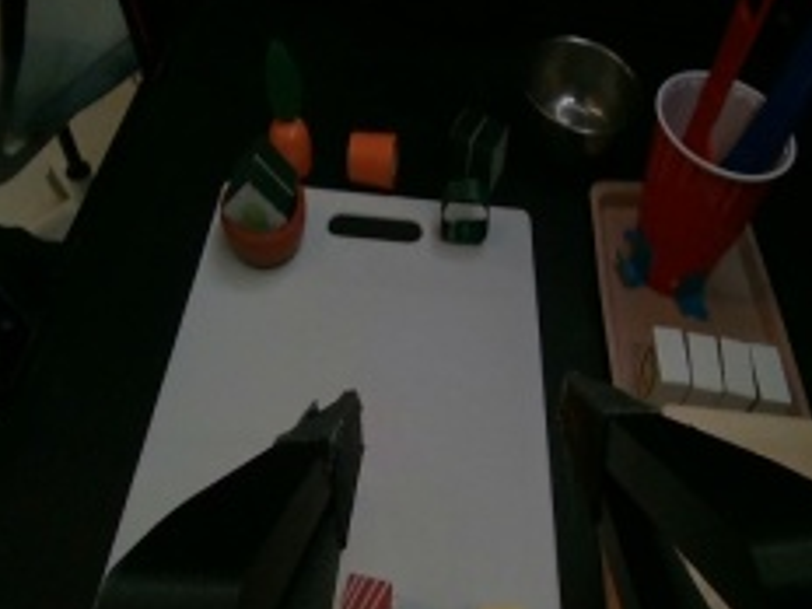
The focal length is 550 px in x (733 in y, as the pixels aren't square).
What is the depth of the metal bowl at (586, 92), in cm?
53.0
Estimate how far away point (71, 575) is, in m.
0.318
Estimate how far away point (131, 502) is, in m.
0.342
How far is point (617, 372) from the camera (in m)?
0.418
